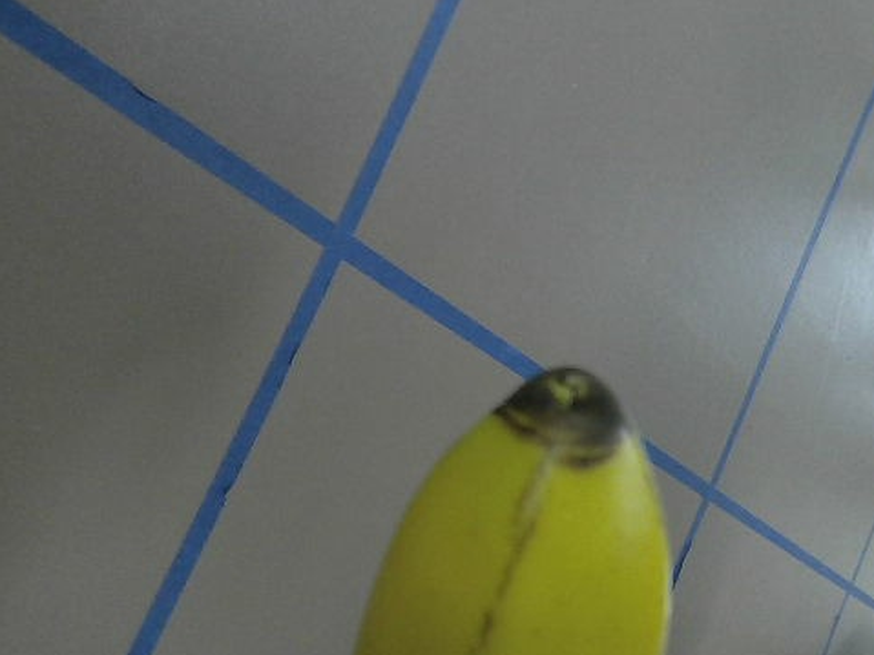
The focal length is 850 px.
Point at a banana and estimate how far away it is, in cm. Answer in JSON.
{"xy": [511, 637], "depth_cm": 14.1}
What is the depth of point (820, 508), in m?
0.75
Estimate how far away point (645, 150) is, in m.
0.45
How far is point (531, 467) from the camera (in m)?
0.15
